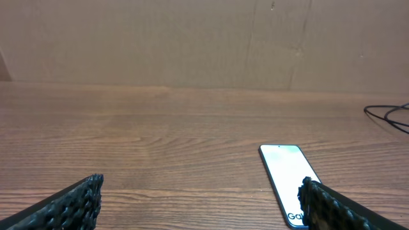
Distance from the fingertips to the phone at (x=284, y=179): 25.9 cm.
